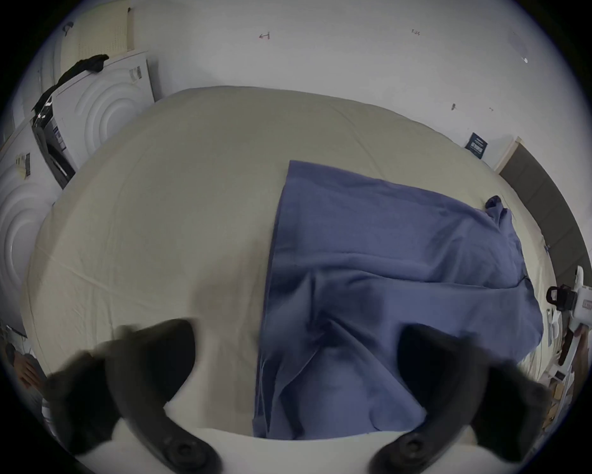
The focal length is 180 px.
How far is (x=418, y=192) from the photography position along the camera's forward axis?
232 mm

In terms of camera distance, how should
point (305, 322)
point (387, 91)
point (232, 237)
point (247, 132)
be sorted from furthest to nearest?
1. point (387, 91)
2. point (247, 132)
3. point (232, 237)
4. point (305, 322)

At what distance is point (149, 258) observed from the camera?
0.148 meters

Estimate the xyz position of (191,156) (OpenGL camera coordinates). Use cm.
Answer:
(-17.3, 13.4, -24.7)

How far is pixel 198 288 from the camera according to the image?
5.55 inches

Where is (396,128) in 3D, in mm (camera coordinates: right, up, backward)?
(314, 342, -441)

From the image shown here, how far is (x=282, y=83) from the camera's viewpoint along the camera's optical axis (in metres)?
0.637

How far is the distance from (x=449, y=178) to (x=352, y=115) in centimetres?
31.9

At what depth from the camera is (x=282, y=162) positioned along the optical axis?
248 millimetres

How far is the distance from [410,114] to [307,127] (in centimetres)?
74.0

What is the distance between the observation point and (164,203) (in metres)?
0.188

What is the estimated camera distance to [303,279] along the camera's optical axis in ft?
0.506

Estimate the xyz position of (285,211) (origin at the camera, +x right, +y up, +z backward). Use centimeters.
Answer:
(-1.1, 2.7, -19.3)

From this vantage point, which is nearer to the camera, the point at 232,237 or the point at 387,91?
the point at 232,237

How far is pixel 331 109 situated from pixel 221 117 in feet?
1.015

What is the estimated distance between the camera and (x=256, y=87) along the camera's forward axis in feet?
1.958

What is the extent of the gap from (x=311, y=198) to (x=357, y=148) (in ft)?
0.623

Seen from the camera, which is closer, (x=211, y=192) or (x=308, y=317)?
(x=308, y=317)

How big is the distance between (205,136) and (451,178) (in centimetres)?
55.9

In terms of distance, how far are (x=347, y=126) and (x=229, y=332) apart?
0.454 m

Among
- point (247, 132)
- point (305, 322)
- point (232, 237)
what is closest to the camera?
point (305, 322)

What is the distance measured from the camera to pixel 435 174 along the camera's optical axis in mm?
309

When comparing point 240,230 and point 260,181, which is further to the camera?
point 260,181
